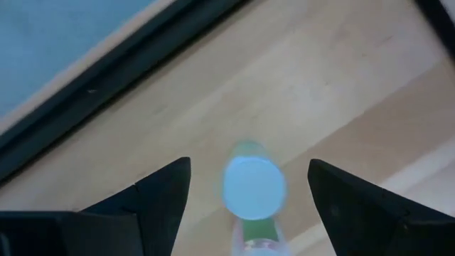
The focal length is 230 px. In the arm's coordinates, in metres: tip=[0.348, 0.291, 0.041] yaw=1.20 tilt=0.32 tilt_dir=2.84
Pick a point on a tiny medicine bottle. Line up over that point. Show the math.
Tiny medicine bottle: pixel (254, 191)
Spot straight below the gripper: (250, 170)
Offset right in the picture ≈ 0.000 m
Offset up in the picture ≈ -0.004 m
Picture right, in the arm's axes = (cos(yaw), sin(yaw)) = (cos(1.20), sin(1.20)) = (0.362, 0.932)
Picture up, in the arm's axes = (-sin(yaw), cos(yaw)) = (-0.932, 0.362)
Move = offset right · picture right + offset up · picture up = 0.000 · (0.362, 0.932) + (-0.004) · (-0.932, 0.362) = (0.004, -0.001) m
New position = tip + move = (0.348, 0.291) + (0.004, -0.001) = (0.352, 0.290) m
Distance to move = √(0.004² + (-0.001)²) = 0.004 m
Lined up before moving (within 0.02 m)? 0.004 < 0.02, so yes
